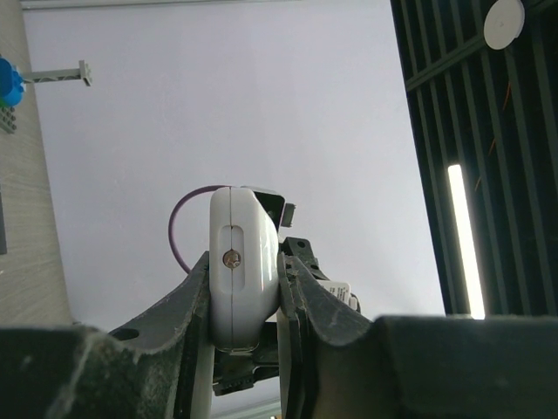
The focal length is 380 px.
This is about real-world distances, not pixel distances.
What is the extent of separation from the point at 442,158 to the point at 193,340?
280.9 cm

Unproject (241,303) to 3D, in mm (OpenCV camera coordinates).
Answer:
(-10, 25, 100)

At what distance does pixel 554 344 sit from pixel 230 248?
0.081 metres

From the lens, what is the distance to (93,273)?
2.684 feet

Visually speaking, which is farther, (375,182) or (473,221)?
(473,221)

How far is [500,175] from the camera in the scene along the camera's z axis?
227.2 centimetres

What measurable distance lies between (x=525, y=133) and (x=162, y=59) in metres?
1.876

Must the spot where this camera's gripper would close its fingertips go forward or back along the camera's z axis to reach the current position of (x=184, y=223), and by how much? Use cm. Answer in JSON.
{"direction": "forward", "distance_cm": 73.2}

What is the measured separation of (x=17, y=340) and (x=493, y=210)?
2.568 meters

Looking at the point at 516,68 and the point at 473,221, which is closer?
the point at 516,68

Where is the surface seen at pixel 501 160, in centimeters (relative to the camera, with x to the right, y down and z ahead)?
(121.6, -27.0, 211.3)

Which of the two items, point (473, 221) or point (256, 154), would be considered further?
point (473, 221)

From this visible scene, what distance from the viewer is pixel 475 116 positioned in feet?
7.287

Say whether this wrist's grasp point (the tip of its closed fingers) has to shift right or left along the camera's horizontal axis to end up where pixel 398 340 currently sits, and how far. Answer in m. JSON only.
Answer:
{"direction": "right", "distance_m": 0.022}

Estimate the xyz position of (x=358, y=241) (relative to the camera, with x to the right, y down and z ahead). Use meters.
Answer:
(0.207, 0.083, 1.000)

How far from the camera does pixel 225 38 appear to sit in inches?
36.51

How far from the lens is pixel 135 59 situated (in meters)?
0.866

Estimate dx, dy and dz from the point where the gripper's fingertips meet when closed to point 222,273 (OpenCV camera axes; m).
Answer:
(-0.005, -0.001, -0.046)

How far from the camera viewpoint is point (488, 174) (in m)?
2.252

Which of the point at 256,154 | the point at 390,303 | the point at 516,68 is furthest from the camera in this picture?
the point at 516,68

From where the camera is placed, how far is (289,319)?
0.302ft

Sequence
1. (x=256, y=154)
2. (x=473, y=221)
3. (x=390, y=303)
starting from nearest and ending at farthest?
1. (x=256, y=154)
2. (x=390, y=303)
3. (x=473, y=221)

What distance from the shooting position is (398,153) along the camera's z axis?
3.421 ft

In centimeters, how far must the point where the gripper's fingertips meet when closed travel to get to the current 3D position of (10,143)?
64.3

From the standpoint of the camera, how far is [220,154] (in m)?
0.911

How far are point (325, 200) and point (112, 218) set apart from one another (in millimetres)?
519

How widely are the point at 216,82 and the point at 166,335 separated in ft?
3.023
